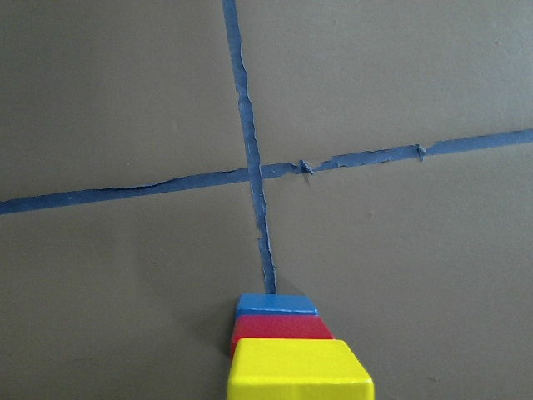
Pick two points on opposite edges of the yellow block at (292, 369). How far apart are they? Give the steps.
Physical size ~ 5.1 cm
Endpoints: (231, 369), (364, 369)
Size in the image = 364 - 231 = 133 px
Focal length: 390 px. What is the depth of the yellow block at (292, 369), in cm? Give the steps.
Distance from the camera = focal length * physical size / size in the image = 390 * 5.1 / 133 = 15.0 cm
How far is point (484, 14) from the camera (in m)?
0.304
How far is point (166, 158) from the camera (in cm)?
28.4
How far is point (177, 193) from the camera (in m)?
0.283
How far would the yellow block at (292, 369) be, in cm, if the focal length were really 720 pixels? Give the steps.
Distance from the camera = focal length * physical size / size in the image = 720 * 5.1 / 133 = 27.6 cm
